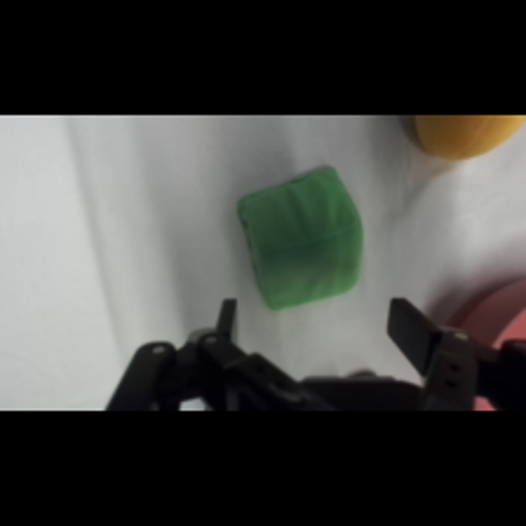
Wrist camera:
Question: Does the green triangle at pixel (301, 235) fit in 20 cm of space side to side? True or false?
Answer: true

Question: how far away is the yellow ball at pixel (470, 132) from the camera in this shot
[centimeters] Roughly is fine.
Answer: 18 cm

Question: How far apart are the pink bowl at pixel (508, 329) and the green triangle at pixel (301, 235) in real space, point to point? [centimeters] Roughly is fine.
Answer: 15 cm

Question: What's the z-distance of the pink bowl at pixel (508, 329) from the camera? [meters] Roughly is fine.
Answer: 0.19 m

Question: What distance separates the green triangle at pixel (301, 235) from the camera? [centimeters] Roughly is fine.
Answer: 20 cm

